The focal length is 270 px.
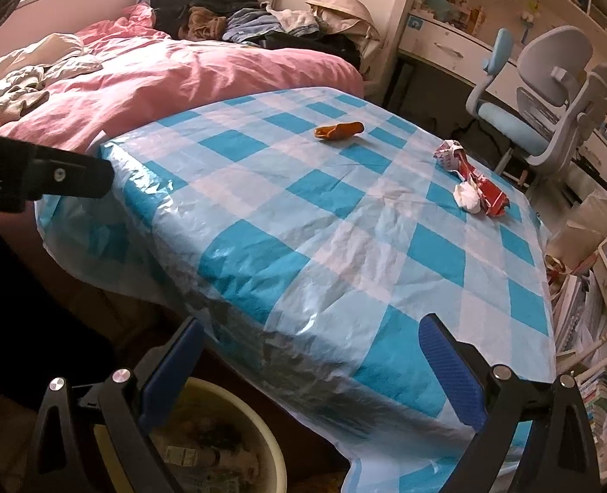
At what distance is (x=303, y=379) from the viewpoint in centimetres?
15.0

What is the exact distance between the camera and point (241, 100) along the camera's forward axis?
0.34 metres

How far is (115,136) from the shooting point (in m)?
0.22

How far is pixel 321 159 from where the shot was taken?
0.867 feet

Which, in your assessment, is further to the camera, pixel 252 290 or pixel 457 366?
pixel 252 290

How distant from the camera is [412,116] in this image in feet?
4.30

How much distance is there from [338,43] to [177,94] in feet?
2.64

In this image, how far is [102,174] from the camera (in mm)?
90

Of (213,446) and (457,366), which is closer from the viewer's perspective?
(457,366)

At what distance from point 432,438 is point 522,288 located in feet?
0.57

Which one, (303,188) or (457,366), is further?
(303,188)

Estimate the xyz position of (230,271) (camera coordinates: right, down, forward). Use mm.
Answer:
(-42, 14, 148)

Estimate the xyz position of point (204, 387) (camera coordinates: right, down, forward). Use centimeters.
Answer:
(-10.5, 14.8, 23.8)

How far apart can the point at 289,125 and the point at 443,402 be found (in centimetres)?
32.5

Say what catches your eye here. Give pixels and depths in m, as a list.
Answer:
- blue-checked table (311, 232): 0.183 m
- orange wrapper (339, 131): 0.302 m
- white paper ball (467, 197): 0.266 m
- cream bin (220, 452): 0.325 m
- pink duvet (173, 71): 0.290 m

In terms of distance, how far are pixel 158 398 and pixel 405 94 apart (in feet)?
5.55

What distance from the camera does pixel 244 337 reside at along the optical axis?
16.5 cm

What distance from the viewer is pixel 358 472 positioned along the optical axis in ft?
0.59
